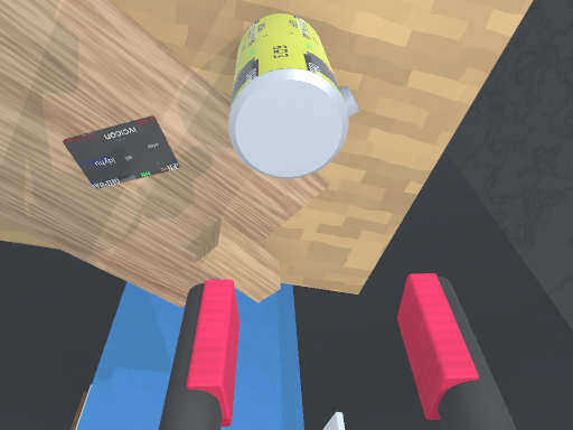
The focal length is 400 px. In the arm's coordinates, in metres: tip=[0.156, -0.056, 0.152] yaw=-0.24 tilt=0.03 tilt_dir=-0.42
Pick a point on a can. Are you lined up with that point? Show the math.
Can: pixel (285, 100)
Where the gripper would land: (294, 122)
Error right in the picture ~ -0.004 m
Error up in the picture ~ 0.012 m
Picture right, in the arm's axes = (cos(yaw), sin(yaw)) = (cos(-0.24), sin(-0.24)) = (0.971, -0.238)
Picture up, in the arm's axes = (-sin(yaw), cos(yaw)) = (0.238, 0.971)
Move = error right * picture right + error up * picture up = -0.004 * (0.971, -0.238) + 0.012 * (0.238, 0.971) = (-0.001, 0.013) m
Target = tip + move = (0.156, -0.056) + (-0.001, 0.013) = (0.155, -0.043) m
Length of the move = sqrt((-0.001)**2 + 0.013**2) = 0.013 m
Lined up (within 0.02 m)? 0.013 < 0.02, so yes
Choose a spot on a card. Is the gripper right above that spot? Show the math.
Card: pixel (122, 152)
Where the gripper would land: (294, 122)
Error right in the picture ~ -0.146 m
Error up in the picture ~ -0.082 m
Picture right, in the arm's axes = (cos(yaw), sin(yaw)) = (cos(-0.24), sin(-0.24)) = (0.971, -0.238)
Picture up, in the arm's axes = (-sin(yaw), cos(yaw)) = (0.238, 0.971)
Move = error right * picture right + error up * picture up = -0.146 * (0.971, -0.238) + (-0.082) * (0.238, 0.971) = (-0.161, -0.045) m
Target = tip + move = (0.156, -0.056) + (-0.161, -0.045) = (-0.005, -0.101) m
Length of the move = sqrt((-0.161)**2 + (-0.045)**2) = 0.167 m
Lined up (within 0.02 m)? 0.167 >= 0.02, so no
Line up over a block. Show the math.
Block: pixel (238, 260)
Where the gripper would land: (294, 122)
Error right in the picture ~ -0.051 m
Error up in the picture ~ -0.183 m
Picture right, in the arm's axes = (cos(yaw), sin(yaw)) = (cos(-0.24), sin(-0.24)) = (0.971, -0.238)
Picture up, in the arm's axes = (-sin(yaw), cos(yaw)) = (0.238, 0.971)
Move = error right * picture right + error up * picture up = -0.051 * (0.971, -0.238) + (-0.183) * (0.238, 0.971) = (-0.093, -0.166) m
Target = tip + move = (0.156, -0.056) + (-0.093, -0.166) = (0.063, -0.222) m
Length of the move = sqrt((-0.093)**2 + (-0.166)**2) = 0.190 m
Lined up before moving (within 0.02 m)? 0.190 >= 0.02, so no
